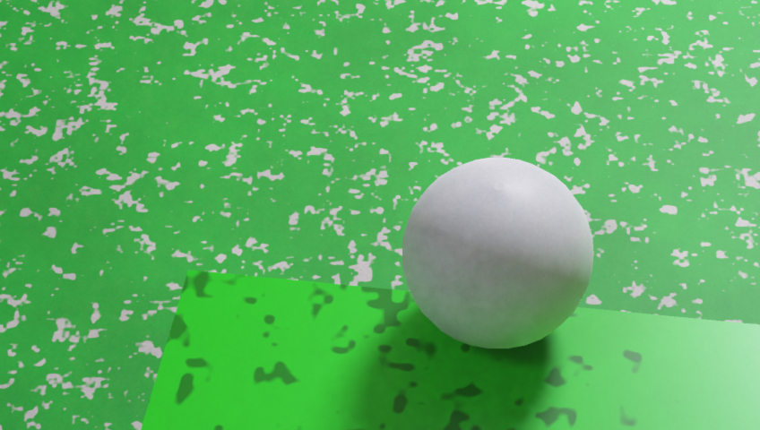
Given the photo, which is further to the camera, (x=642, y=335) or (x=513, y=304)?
(x=642, y=335)

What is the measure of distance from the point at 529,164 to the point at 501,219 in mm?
23

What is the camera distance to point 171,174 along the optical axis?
0.506m

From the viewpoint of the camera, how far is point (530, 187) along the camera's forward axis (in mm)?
434

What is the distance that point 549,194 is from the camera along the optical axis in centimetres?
43.6

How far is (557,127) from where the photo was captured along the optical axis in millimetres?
514

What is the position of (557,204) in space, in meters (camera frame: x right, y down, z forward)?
(0.042, -0.002, 0.435)

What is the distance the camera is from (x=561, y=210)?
17.12 inches

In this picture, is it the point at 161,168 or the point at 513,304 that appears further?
the point at 161,168

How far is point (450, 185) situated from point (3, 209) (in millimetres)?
134

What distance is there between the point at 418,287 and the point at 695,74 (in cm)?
13.2

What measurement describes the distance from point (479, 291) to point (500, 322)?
0.033 ft

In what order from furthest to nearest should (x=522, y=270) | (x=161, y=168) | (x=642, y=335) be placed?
(x=161, y=168), (x=642, y=335), (x=522, y=270)

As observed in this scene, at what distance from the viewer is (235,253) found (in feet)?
1.592

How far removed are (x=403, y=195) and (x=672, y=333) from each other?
8.4 cm

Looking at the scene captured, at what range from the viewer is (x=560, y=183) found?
445 mm

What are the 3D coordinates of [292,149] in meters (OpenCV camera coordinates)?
(-0.024, -0.018, 0.511)

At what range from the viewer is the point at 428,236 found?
17.14 inches

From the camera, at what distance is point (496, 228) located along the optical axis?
42.8 cm

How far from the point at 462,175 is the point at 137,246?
3.88 inches

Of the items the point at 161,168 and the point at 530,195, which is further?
the point at 161,168

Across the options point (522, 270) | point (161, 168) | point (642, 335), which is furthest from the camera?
point (161, 168)

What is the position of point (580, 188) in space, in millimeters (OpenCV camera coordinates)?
(54, -7, 498)
